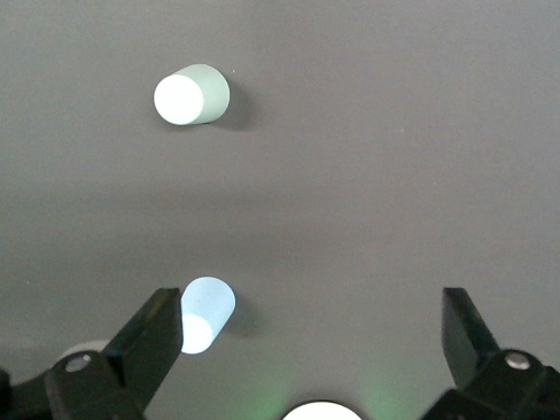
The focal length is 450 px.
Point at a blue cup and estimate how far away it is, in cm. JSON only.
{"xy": [205, 315], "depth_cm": 56.5}
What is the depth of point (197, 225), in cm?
61.7
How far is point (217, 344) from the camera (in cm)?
65.7
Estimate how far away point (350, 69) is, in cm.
56.8
